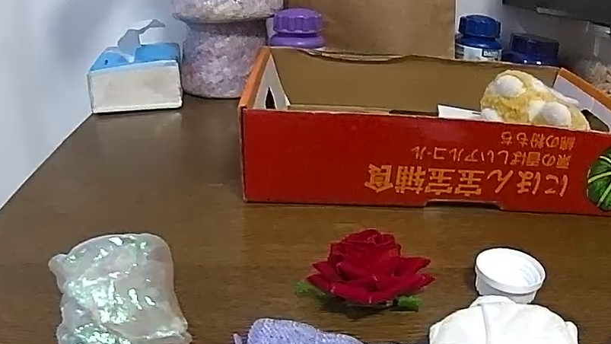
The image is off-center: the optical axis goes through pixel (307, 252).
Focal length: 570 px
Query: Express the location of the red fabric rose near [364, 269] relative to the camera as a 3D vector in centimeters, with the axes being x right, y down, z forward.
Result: (3.2, 1.5, 28.3)
